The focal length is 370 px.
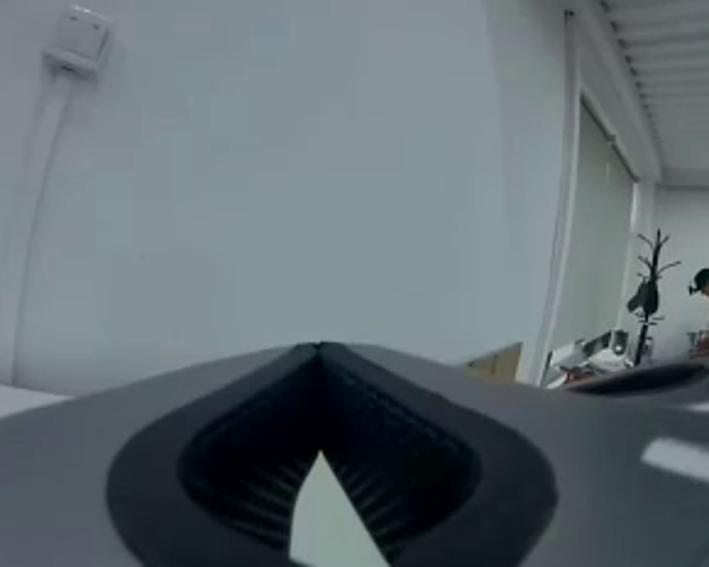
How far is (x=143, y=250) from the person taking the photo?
0.511 meters

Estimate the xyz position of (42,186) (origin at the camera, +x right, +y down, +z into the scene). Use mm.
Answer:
(-427, -105, 394)

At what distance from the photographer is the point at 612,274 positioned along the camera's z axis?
141.84 inches

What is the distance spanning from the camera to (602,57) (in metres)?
1.904

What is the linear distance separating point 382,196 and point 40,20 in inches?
28.49

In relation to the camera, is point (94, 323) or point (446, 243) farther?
point (446, 243)

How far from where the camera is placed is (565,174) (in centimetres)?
164.2

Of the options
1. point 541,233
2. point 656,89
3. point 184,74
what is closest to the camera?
point 184,74

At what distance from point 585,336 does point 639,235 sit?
72.63 inches

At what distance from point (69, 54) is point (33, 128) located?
11.5 centimetres

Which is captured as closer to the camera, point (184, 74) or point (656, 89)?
point (184, 74)

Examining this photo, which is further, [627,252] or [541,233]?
[627,252]

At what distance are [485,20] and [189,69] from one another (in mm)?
1019

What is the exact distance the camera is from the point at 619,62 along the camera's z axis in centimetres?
200.8

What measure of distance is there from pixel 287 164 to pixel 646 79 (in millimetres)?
3387

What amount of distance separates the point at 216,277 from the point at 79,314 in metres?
0.222

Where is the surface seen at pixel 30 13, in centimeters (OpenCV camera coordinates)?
(-45.0, -33.6, 29.7)

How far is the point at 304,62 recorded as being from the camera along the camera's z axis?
0.597 meters

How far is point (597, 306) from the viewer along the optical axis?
3.339 meters

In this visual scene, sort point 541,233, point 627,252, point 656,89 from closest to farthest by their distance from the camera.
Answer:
point 541,233
point 656,89
point 627,252

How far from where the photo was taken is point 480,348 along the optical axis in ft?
4.227

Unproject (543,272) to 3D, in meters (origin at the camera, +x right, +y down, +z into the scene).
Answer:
(0.853, -0.017, 1.615)

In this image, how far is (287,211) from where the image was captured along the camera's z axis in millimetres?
658
